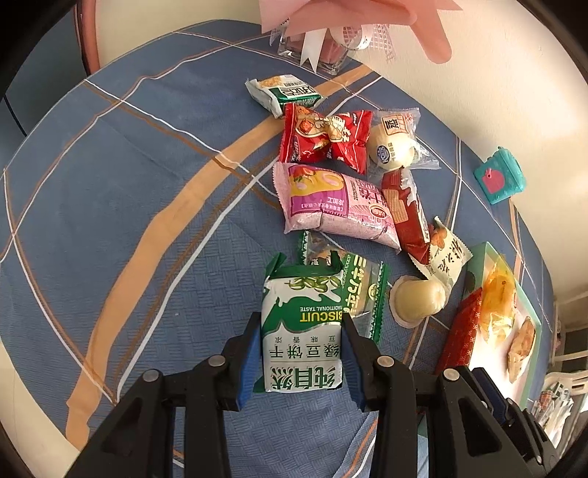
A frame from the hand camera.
Under 0.1 m from the camera, the spot at (430, 264)? Yes or no?
No
Which is closer: the spot at (151, 252), the red candy-style packet seen at (323, 136)?
The spot at (151, 252)
From the camera, how far is the pink packet seen at (331, 202)? A rough figure will do.
0.15 m
Nearer to camera: the spot at (196, 303), or the spot at (346, 336)?
The spot at (346, 336)
